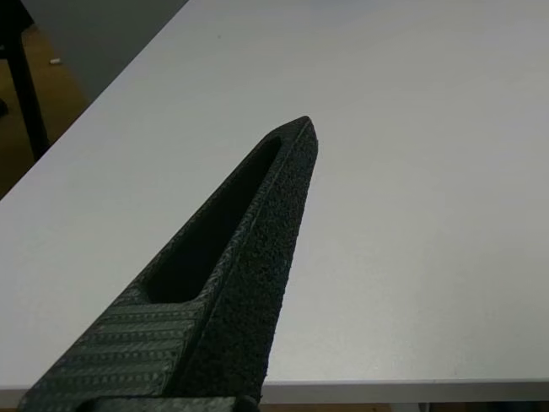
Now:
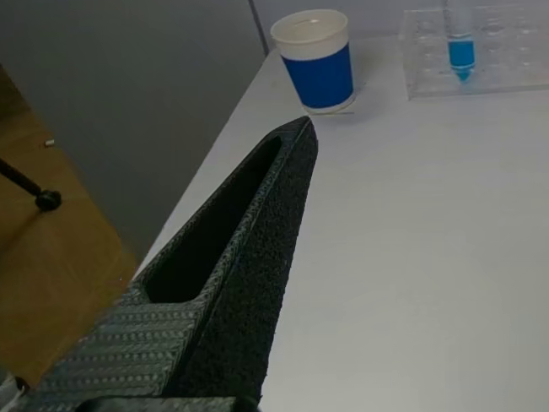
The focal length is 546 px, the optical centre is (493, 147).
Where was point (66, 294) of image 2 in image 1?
hidden
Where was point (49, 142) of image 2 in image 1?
[53, 58]
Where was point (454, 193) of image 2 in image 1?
[466, 45]
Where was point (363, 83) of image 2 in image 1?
out of view
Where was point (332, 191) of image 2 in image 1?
[323, 39]
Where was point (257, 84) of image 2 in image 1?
out of view
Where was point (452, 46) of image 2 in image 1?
out of view
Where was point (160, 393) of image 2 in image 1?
on the gripper
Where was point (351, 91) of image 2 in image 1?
out of view
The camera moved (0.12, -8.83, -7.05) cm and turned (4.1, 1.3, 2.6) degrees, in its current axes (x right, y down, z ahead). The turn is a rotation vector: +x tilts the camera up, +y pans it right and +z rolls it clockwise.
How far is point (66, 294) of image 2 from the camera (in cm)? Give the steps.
In image 1: hidden, so can't triangulate
Estimated depth ≈ 142.2 cm
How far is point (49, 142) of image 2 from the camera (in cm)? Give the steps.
In image 1: (53, 58)
Lens distortion: too large to triangulate
Estimated depth ≈ 192.9 cm
